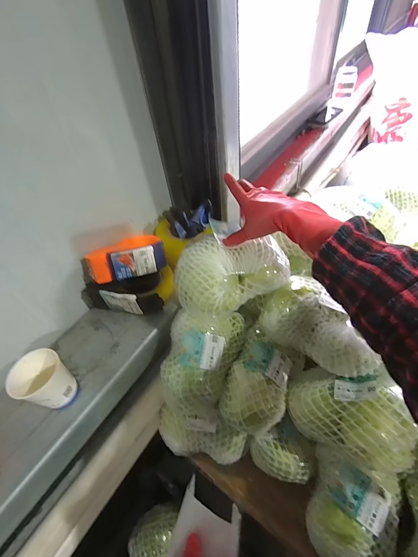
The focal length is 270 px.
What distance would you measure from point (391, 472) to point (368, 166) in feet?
3.663

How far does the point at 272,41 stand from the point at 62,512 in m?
1.645

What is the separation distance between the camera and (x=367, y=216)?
0.604m

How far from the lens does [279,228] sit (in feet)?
1.237

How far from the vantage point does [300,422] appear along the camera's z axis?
442 millimetres

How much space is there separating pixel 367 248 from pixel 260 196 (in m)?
0.182

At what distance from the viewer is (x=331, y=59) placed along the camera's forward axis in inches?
40.03

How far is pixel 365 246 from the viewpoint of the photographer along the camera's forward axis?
0.304m

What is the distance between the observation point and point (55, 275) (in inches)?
19.57

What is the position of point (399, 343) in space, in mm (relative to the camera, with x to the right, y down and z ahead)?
(196, 67, 279)

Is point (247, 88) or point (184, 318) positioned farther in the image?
point (247, 88)

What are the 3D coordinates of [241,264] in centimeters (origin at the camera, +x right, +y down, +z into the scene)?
(5.1, -2.3, 42.7)

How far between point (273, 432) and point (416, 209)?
27.50 inches

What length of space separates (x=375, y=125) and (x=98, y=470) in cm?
175.8

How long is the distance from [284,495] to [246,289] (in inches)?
16.06

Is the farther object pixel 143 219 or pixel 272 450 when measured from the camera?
pixel 143 219

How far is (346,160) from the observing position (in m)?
1.220

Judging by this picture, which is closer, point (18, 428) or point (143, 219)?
point (18, 428)

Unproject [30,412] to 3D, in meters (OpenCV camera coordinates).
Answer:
(-0.288, 0.216, 0.436)

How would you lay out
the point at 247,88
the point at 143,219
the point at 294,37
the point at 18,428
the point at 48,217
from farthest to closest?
the point at 247,88 > the point at 294,37 > the point at 143,219 > the point at 48,217 > the point at 18,428

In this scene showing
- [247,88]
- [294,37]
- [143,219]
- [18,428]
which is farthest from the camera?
[247,88]

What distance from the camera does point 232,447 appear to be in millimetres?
489

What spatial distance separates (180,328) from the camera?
0.504 m
